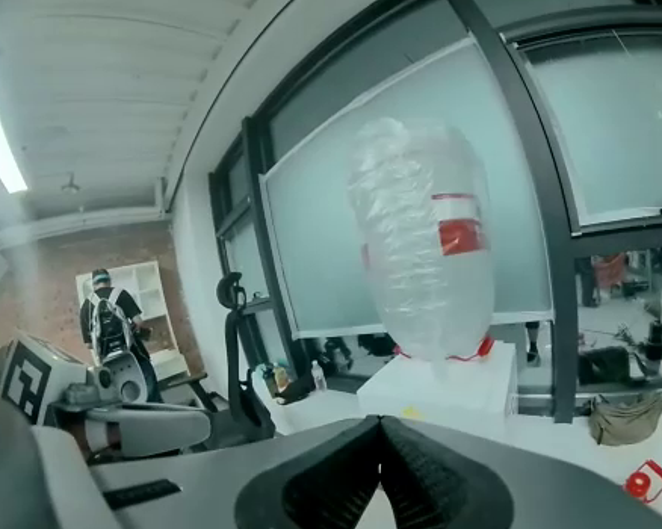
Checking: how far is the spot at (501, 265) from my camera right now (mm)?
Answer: 715
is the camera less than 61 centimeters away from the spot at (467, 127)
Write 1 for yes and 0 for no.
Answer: 0
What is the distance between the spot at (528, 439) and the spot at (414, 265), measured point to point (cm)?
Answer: 83.8
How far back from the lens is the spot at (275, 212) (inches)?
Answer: 68.4
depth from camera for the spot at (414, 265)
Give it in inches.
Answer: 13.9
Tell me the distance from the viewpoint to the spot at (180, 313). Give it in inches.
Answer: 113.2
